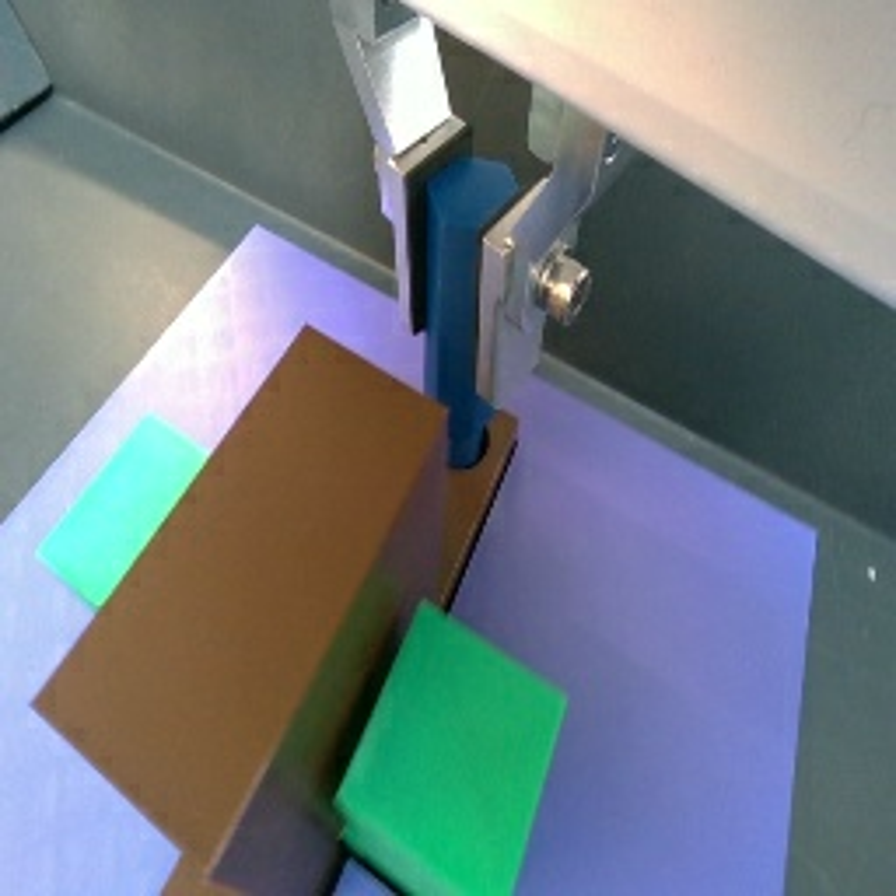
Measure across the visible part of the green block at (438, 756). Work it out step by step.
True size ≈ 2.9 cm
Opposite edges: (369, 727), (537, 799)
Size in the image = √((537 - 369)² + (799 - 727)²) = 183 px
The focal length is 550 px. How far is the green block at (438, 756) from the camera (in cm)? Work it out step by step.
Distance from the camera = focal length × true size / size in the image = 550 × 2.9 / 183 = 8.7 cm
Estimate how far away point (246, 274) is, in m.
0.22
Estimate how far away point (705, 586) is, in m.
0.17
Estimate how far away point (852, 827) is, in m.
0.19
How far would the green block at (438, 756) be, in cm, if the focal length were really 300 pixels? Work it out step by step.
Distance from the camera = focal length × true size / size in the image = 300 × 2.9 / 183 = 4.8 cm
